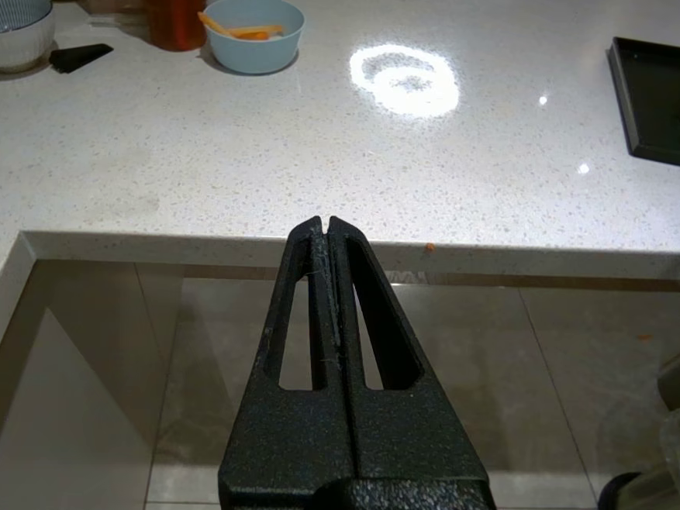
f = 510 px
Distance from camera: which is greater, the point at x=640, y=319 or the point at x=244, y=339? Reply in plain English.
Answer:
That would be the point at x=640, y=319.
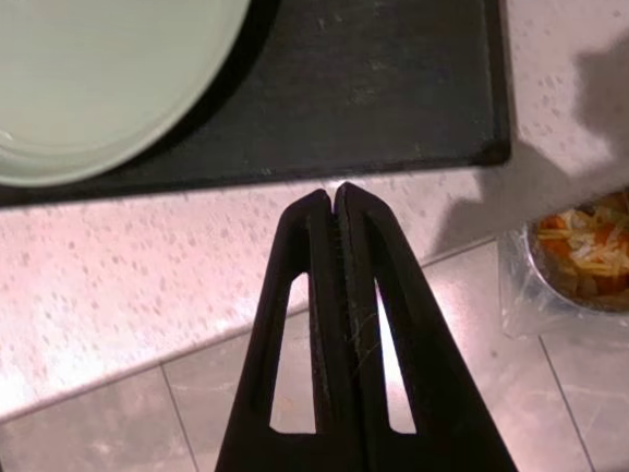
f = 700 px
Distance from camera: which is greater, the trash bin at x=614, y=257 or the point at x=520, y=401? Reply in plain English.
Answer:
That would be the point at x=520, y=401.
